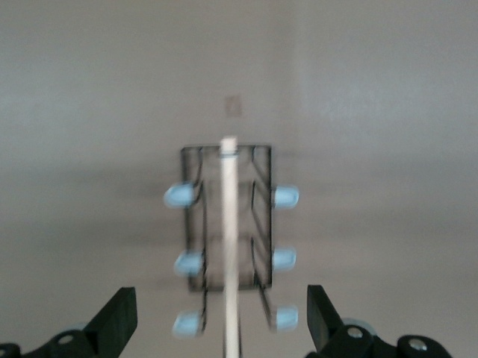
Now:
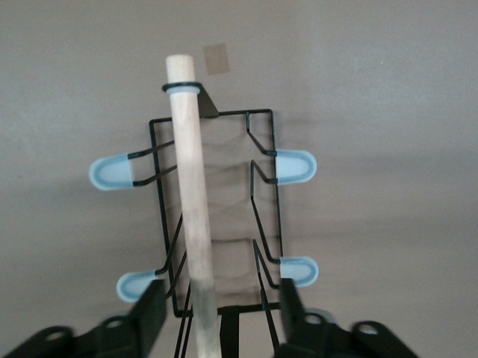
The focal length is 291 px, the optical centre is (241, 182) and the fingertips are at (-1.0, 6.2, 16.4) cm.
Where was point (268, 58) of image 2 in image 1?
[270, 108]
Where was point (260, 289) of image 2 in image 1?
[253, 273]
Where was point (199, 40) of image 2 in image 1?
[221, 92]
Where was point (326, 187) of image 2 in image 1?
[305, 202]
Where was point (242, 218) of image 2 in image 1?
[244, 222]
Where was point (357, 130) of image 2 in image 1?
[329, 163]
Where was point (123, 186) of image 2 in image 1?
[183, 204]
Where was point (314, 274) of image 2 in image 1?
[292, 264]
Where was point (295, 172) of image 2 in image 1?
[286, 200]
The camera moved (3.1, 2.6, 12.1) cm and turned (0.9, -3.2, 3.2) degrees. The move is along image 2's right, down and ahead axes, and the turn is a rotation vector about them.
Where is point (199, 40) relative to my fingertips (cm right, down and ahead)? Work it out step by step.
In image 1: (221, 92)
Lens distortion: small
With the camera's turn undone = (221, 92) rotated by (-0.9, 3.2, -3.2) degrees = (233, 98)
Disparity in y = 98 - 40 = 58 px
Pixels from centre = 98 - 182 = -84 px
Depth = (focal length × move down - pixels from centre × move ahead) / disparity = (291 × 2.6 - (-84) × 12.1) / 58 = (756.6 - (-1016.4)) / 58 = 1773 / 58 = 30.6 cm
Right of the camera = (x - centre x) × depth / focal length = (199 - 241) × 30.6 / 291 = -4.4 cm
Down from the camera = (y - centre y) × depth / focal length = (40 - 182) × 30.6 / 291 = -14.9 cm
Offset = (right, down, depth) - fingertips = (-4.4, -14.9, 30.6) - (-1.0, 6.2, 16.4) = (-3.4, -21.1, 14.2) cm
Between the fingers? no
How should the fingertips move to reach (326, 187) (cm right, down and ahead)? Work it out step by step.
In image 1: (305, 202)
Lens distortion: small
With the camera's turn undone = (305, 202) rotated by (-0.9, 3.2, -3.2) degrees = (324, 203)
Disparity in y = 203 - 187 = 16 px
Pixels from centre = 203 - 182 = 21 px
Depth = (focal length × move down - pixels from centre × move ahead) / disparity = (291 × 2.6 - 21 × 12.1) / 16 = (756.6 - 254.1) / 16 = 502.5 / 16 = 31.4 cm
Right of the camera = (x - centre x) × depth / focal length = (326 - 241) × 31.4 / 291 = 9.2 cm
Down from the camera = (y - centre y) × depth / focal length = (187 - 182) × 31.4 / 291 = 0.5 cm
Offset = (right, down, depth) - fingertips = (9.2, 0.5, 31.4) - (-1.0, 6.2, 16.4) = (10.2, -5.7, 15.0) cm
Between the fingers? no
